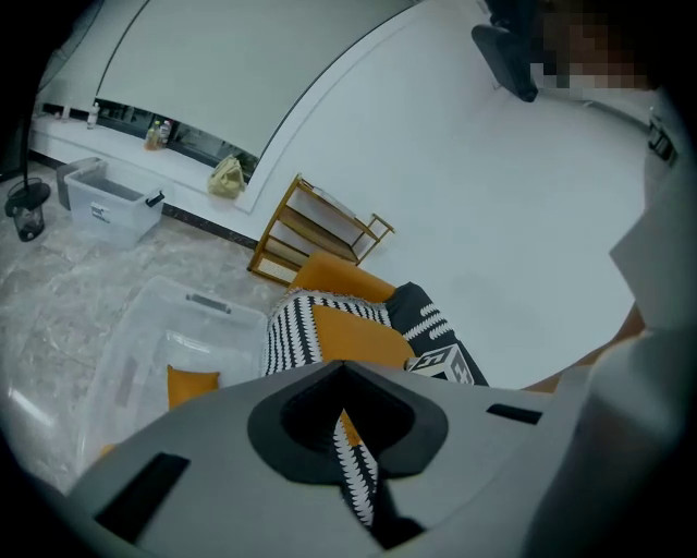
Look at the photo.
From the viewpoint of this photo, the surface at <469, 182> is 88.6 cm away.
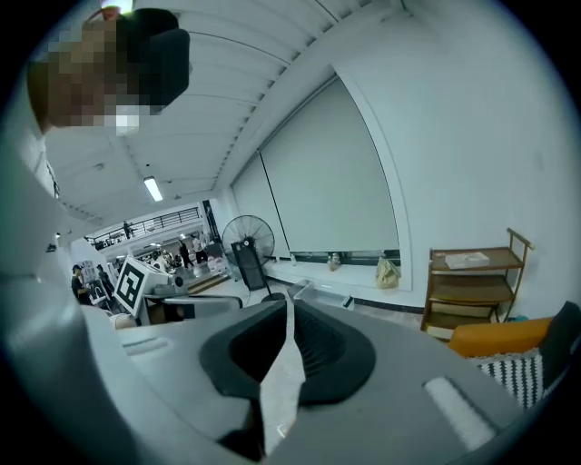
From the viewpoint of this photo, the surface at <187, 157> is 199.3 cm away.
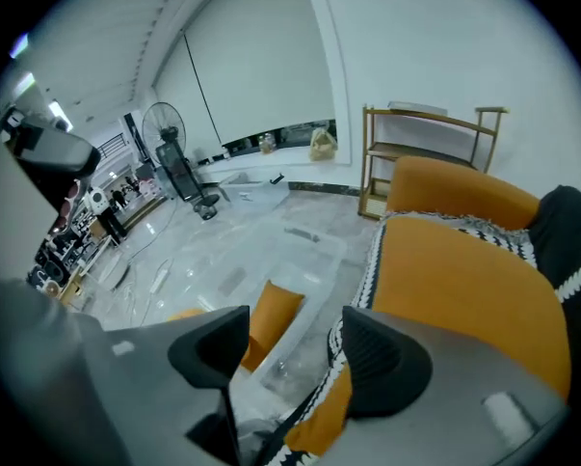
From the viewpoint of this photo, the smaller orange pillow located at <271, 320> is 48.6 cm away.
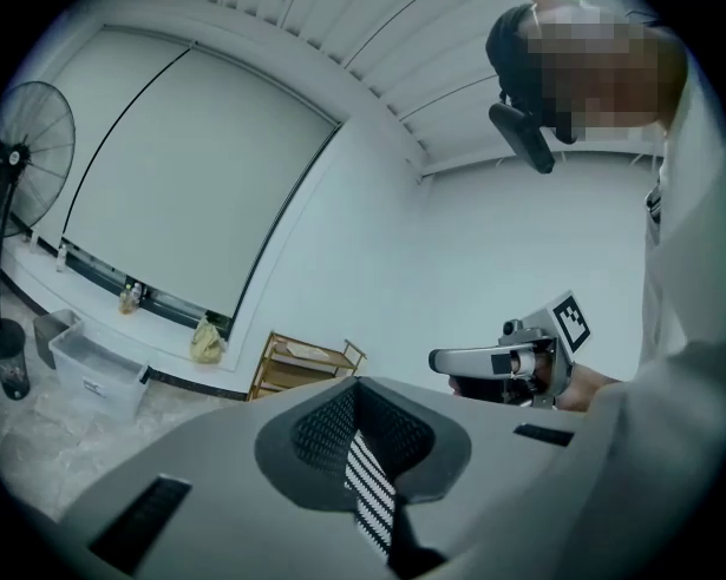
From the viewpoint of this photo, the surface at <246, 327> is 111.4 cm away.
